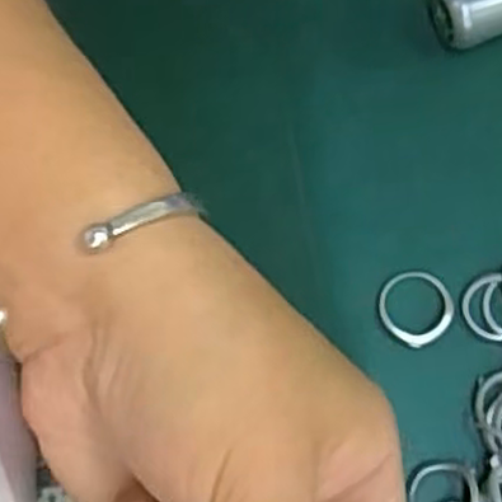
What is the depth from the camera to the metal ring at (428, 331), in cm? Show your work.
Opposite edges: (375, 309), (455, 309)
True span parallel to the image plane ≈ 2.4 cm
Span in the image = 455 − 375 = 80 px
Focal length ≈ 920 px
Distance from the camera = focal length × true span ÷ span in the image = 920 × 2.4 ÷ 80 = 27.6 cm
